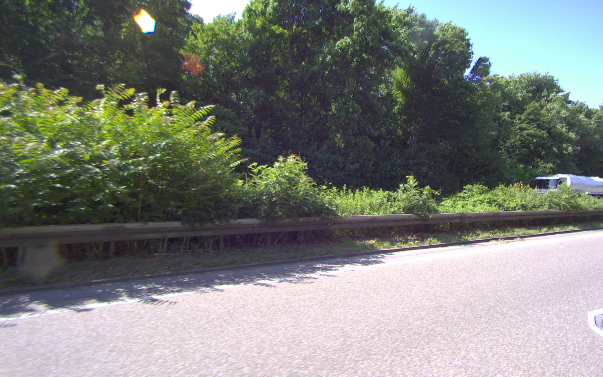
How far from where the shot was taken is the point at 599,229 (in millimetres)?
13379

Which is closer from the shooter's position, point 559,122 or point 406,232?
point 406,232

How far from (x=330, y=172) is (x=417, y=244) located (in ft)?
64.4

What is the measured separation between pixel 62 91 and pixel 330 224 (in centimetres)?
604

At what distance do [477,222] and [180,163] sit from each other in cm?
1059

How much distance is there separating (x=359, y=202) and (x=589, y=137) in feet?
230

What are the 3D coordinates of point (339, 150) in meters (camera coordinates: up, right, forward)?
(3.80, 3.54, 30.14)

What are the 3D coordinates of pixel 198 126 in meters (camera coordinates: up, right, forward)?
(1.33, -2.26, 6.66)

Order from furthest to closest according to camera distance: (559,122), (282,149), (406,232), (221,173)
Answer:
(559,122) > (282,149) > (406,232) > (221,173)

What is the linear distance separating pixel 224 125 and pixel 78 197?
18.2 m

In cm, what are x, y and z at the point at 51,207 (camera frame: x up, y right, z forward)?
(-28, -447, 548)

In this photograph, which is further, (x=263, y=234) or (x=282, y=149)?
(x=282, y=149)

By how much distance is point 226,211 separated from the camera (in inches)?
247

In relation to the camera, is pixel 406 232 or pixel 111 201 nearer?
pixel 111 201

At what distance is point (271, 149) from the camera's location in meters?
25.3

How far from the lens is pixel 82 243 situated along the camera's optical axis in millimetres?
5496

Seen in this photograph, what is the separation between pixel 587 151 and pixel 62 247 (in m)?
81.5

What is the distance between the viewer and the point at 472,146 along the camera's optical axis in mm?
40180

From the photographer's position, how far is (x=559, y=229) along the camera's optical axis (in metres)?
12.9

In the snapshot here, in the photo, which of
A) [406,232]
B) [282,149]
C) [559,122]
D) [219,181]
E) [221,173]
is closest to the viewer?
[221,173]

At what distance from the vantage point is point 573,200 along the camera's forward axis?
1602 cm

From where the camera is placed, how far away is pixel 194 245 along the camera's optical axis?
6210 millimetres

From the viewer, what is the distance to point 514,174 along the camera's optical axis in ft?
144
